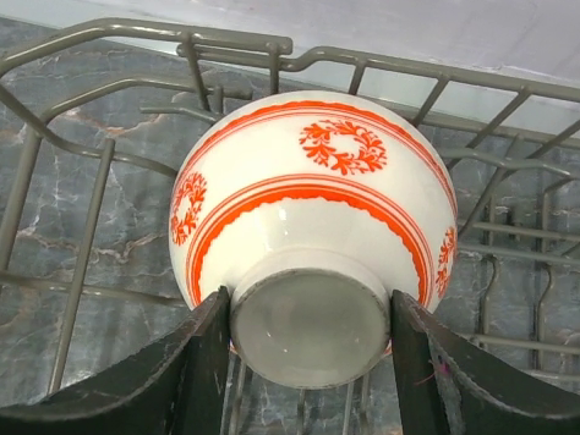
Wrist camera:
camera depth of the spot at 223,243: 14.7 centimetres
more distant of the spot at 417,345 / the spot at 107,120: the spot at 107,120
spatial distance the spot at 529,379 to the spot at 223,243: 9.4 centimetres
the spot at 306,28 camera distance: 26.6 centimetres
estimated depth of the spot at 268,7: 26.0 centimetres
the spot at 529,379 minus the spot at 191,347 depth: -3.4 centimetres
